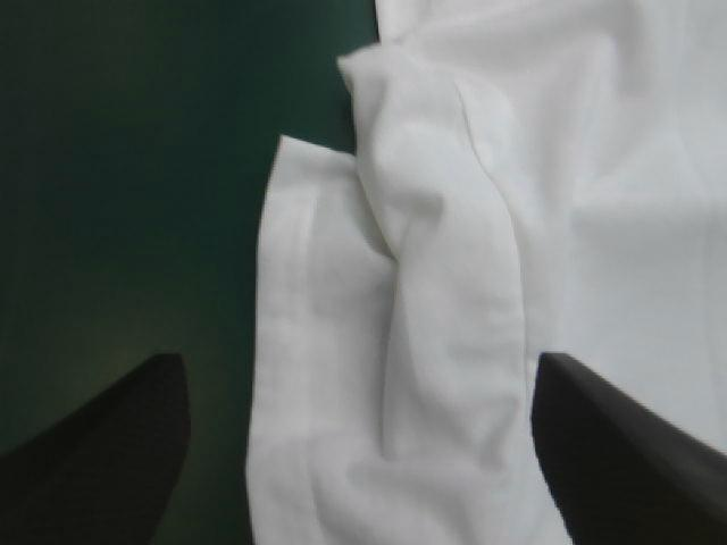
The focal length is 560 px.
Give the distance from the end effector fingertips to the T-shirt at pixel 444,295. Give it in centimeters. Number only. 8.7
